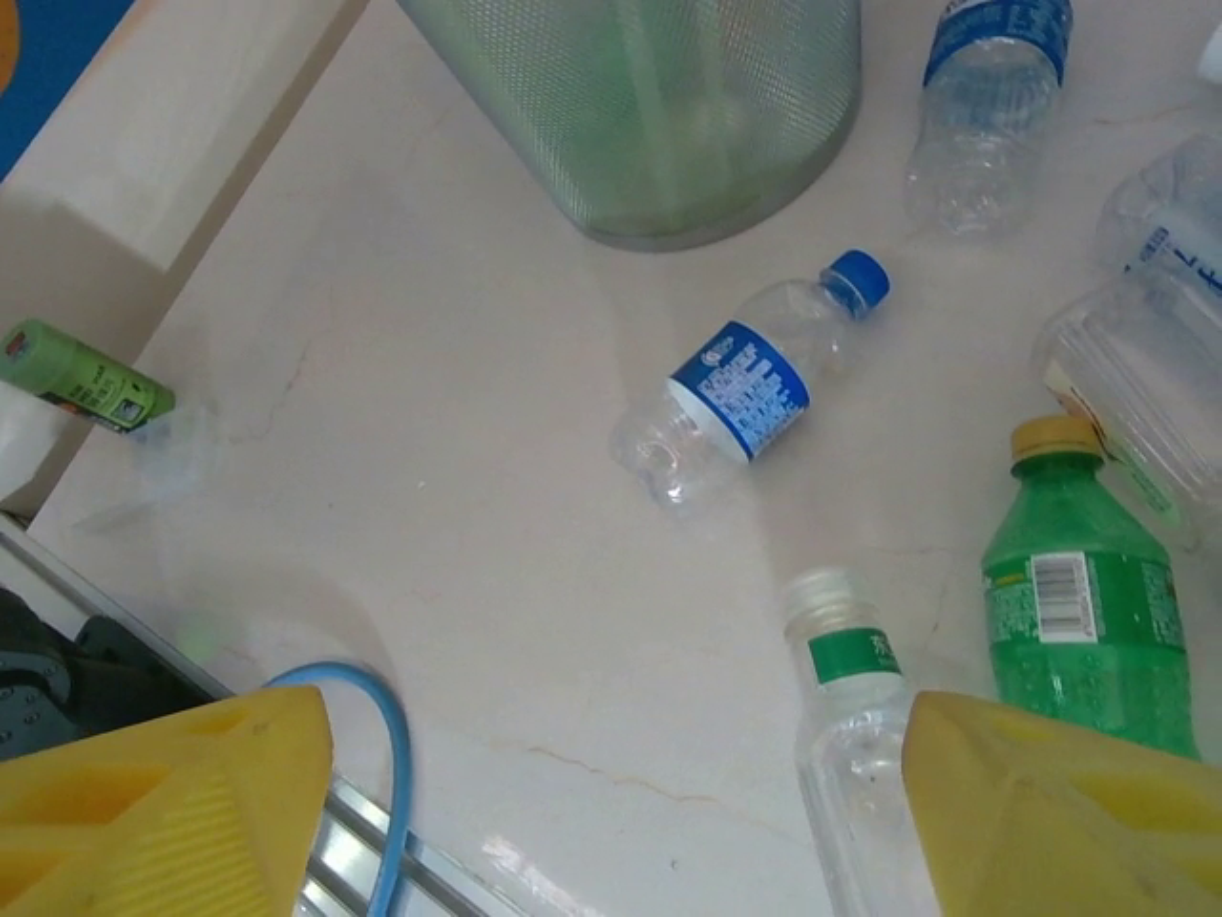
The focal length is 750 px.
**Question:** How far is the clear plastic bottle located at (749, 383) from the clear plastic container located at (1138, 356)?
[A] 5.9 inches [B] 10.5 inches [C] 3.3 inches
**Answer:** [A] 5.9 inches

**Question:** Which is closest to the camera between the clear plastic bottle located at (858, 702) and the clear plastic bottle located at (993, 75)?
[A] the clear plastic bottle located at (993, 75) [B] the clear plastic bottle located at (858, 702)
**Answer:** [B] the clear plastic bottle located at (858, 702)

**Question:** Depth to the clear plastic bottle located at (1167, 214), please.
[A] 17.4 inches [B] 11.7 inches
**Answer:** [B] 11.7 inches

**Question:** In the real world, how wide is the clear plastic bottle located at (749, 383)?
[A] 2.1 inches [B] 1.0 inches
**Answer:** [A] 2.1 inches

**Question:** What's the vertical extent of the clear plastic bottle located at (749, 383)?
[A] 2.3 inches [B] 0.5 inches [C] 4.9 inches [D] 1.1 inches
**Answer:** [A] 2.3 inches

